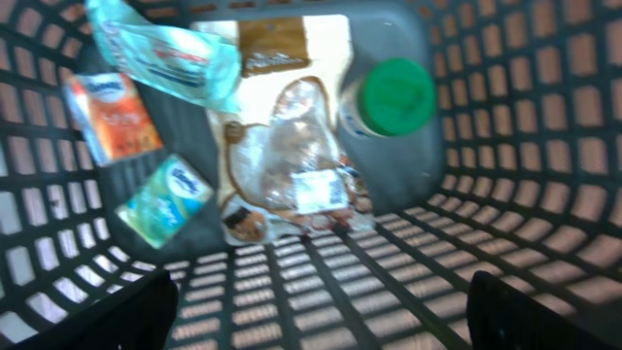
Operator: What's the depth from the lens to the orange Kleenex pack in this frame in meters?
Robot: Roughly 0.275 m
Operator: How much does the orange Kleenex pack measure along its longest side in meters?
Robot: Roughly 0.077 m
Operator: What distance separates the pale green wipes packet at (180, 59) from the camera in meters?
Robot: Roughly 0.286 m
